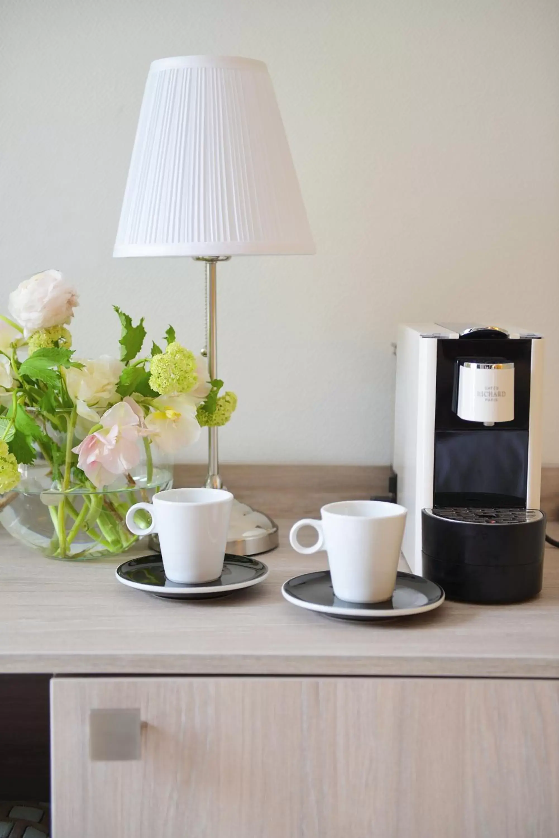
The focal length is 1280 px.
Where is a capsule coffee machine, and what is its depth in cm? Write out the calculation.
Location: (472, 457)
Opposite edges: (459, 323), (482, 600)
Span in pixels = √((482 - 459)² + (600 - 323)²) = 278 px
True span ≈ 28.1 cm
Distance = focal length · true span / span in pixels = 1280 · 28.1 / 278 = 129.4 cm
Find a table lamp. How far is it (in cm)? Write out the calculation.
Location: (214, 196)
Opposite edges: (200, 55), (244, 555)
Span in pixels = √((244 - 200)² + (555 - 55)²) = 502 px
True span ≈ 51.2 cm
Distance = focal length · true span / span in pixels = 1280 · 51.2 / 502 = 130.5 cm
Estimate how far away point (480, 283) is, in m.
1.580
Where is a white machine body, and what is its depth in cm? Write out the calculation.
Location: (471, 406)
Opposite edges: (406, 559), (486, 328)
Span in pixels = √((486 - 406)² + (559 - 328)²) = 244 px
True span ≈ 24.9 cm
Distance = focal length · true span / span in pixels = 1280 · 24.9 / 244 = 130.6 cm
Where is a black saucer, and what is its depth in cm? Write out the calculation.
Location: (332, 606)
Opposite edges: (282, 592), (442, 601)
Span in pixels = √((442 - 282)² + (601 - 592)²) = 160 px
True span ≈ 15.1 cm
Distance = focal length · true span / span in pixels = 1280 · 15.1 / 160 = 120.8 cm
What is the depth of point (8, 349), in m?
1.327
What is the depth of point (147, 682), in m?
1.115
